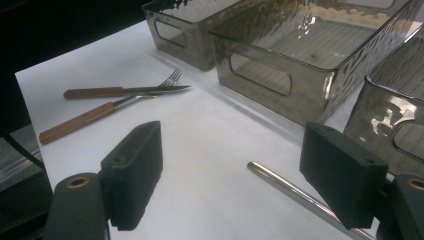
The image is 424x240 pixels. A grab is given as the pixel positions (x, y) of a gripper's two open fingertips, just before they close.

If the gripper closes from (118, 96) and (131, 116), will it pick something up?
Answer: No

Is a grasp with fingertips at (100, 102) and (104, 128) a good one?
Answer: Yes

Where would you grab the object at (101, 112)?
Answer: [[82, 111], [82, 137]]

